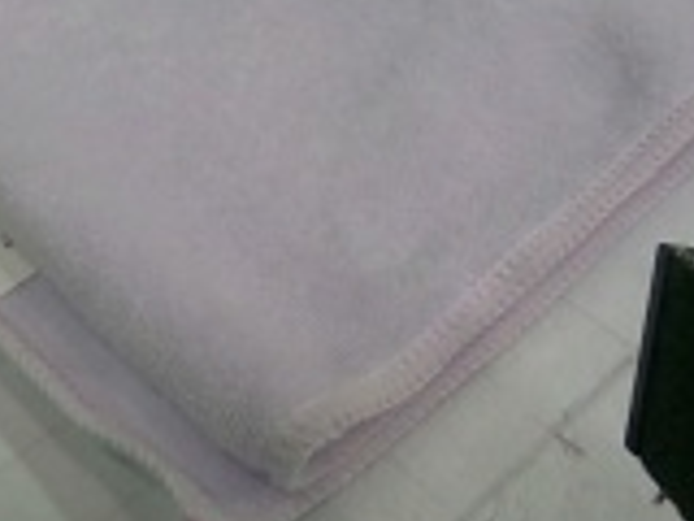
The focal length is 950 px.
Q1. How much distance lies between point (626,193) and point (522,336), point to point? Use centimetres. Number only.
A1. 3.8

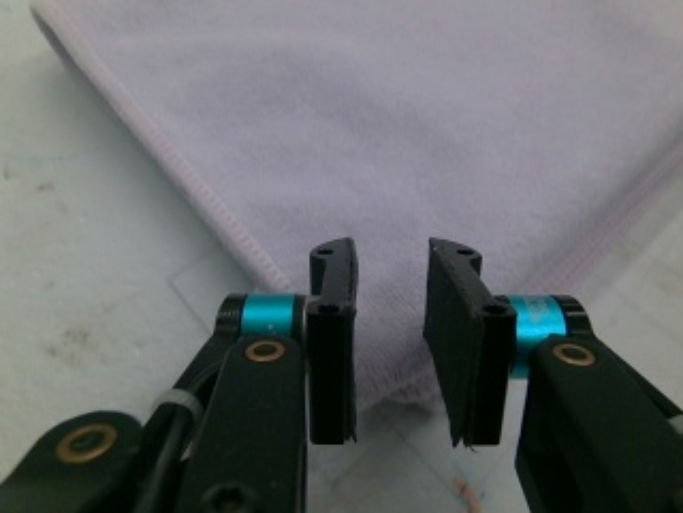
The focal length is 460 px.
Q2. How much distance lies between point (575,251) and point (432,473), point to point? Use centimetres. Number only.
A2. 7.5

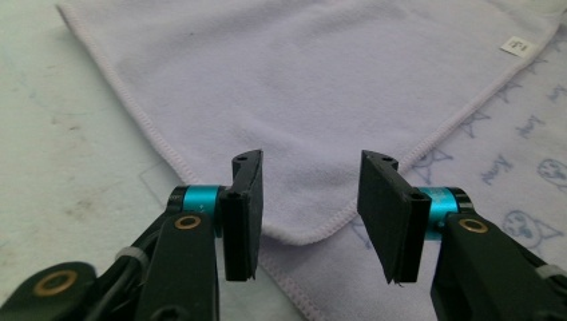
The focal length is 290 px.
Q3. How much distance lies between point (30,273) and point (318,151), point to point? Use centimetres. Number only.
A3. 14.2

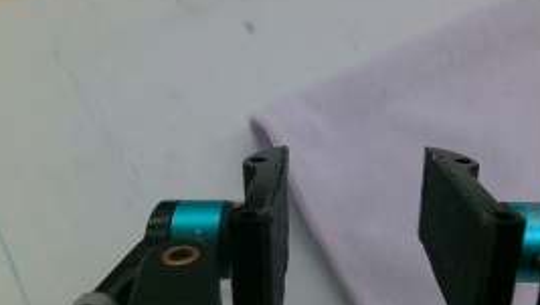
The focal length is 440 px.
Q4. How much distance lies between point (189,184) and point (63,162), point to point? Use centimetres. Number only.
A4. 5.6

